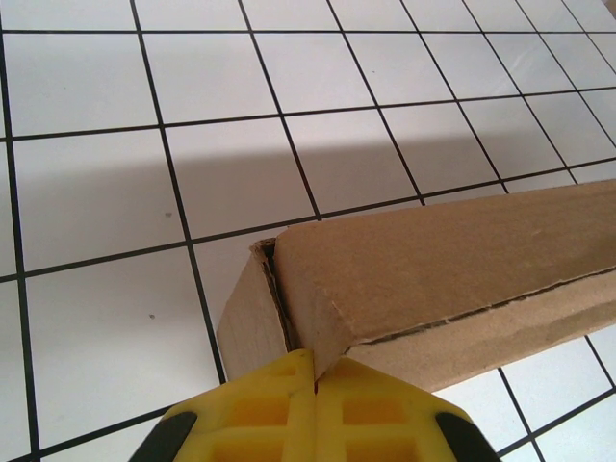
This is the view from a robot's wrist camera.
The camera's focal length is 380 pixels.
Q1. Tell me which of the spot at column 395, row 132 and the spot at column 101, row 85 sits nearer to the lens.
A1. spot at column 101, row 85

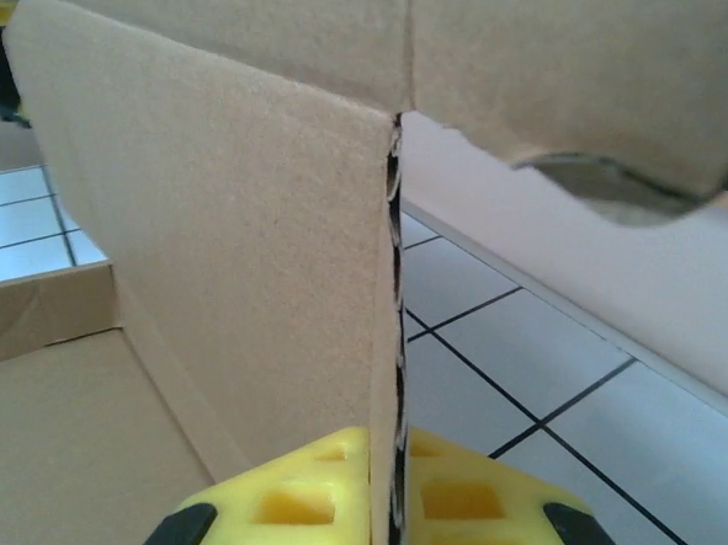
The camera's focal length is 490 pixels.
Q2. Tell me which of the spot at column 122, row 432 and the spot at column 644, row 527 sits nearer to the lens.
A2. spot at column 644, row 527

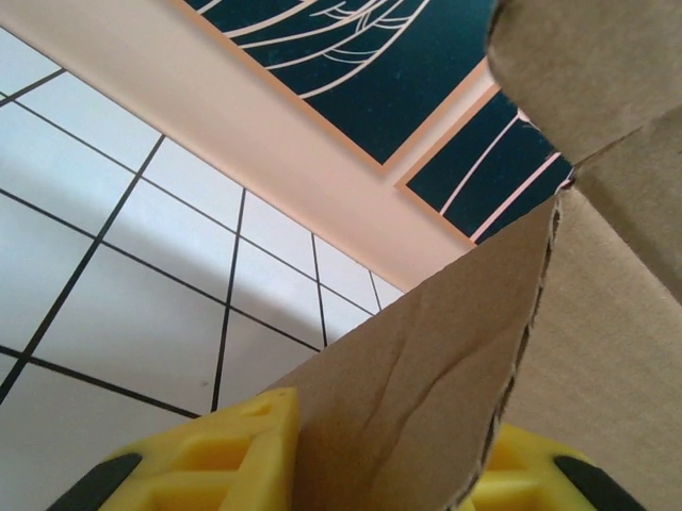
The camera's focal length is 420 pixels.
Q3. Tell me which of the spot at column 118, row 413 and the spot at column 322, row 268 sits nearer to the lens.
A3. spot at column 118, row 413

